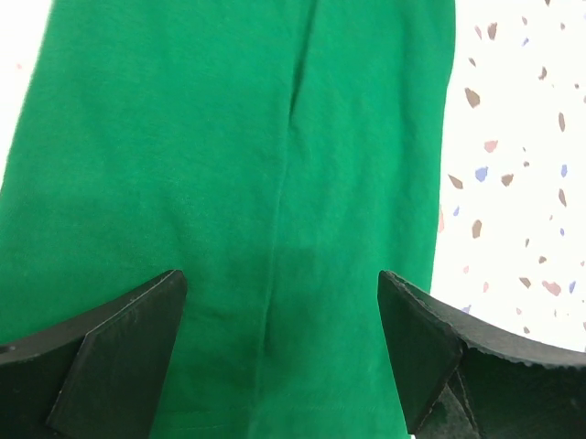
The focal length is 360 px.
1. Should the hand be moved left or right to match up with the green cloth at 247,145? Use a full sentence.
From the hand's current position, the green cloth at 247,145 is to the left.
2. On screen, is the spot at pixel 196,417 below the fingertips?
Yes.
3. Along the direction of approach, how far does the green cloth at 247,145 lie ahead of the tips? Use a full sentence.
The fingertips would draw level with the green cloth at 247,145 after a forward move of 5.8 centimeters.
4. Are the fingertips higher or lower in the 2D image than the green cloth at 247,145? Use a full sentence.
The fingertips are lower in the 2D image.
